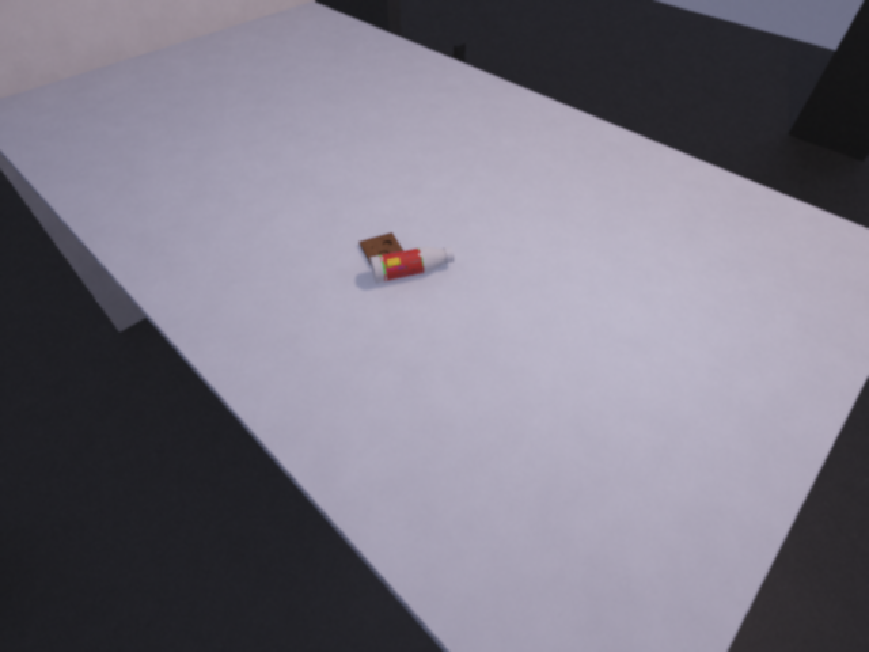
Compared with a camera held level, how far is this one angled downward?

50 degrees

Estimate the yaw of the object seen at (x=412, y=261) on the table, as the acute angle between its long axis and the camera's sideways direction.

17 degrees

